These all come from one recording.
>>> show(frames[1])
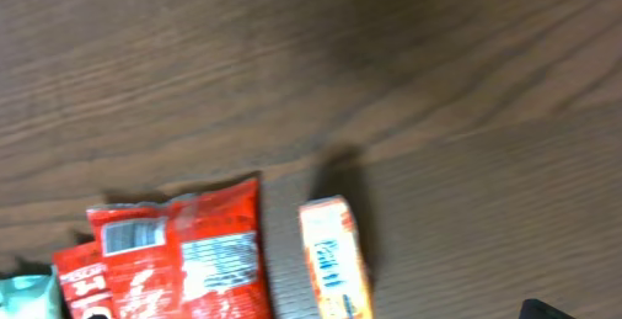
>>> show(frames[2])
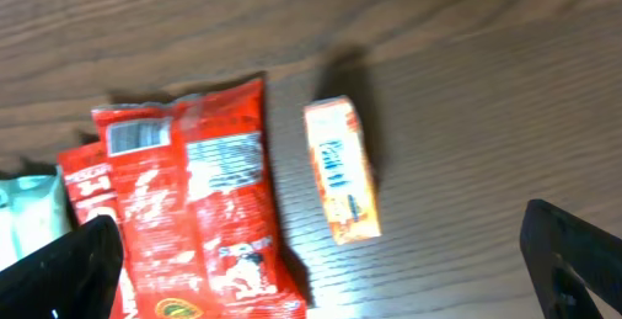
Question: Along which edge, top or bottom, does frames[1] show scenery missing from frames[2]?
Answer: Top

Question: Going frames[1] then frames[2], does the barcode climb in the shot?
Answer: Yes

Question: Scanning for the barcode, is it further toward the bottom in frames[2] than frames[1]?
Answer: No

